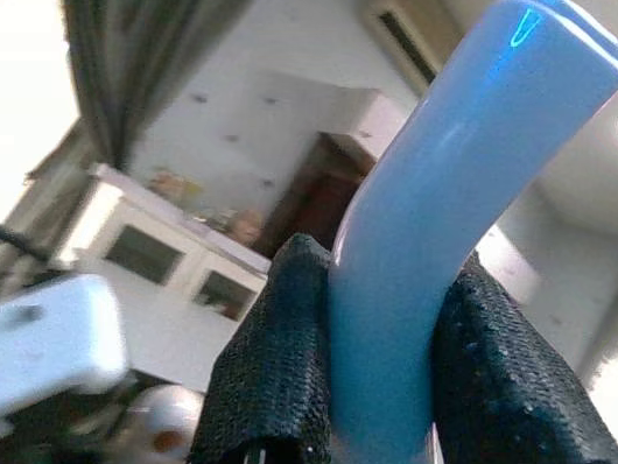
(1) Give me the range from the camera to the blue handle at (448, 182).
A. 16 mm
B. 70 mm
C. 26 mm
D. 43 mm
Solution: B. 70 mm
(2) What's the depth to the surface at (428, 360)?
A. 75 mm
B. 37 mm
C. 152 mm
D. 310 mm
Solution: A. 75 mm
(3) Estimate the camera's range to the surface at (462, 203).
A. 44 mm
B. 70 mm
Solution: B. 70 mm
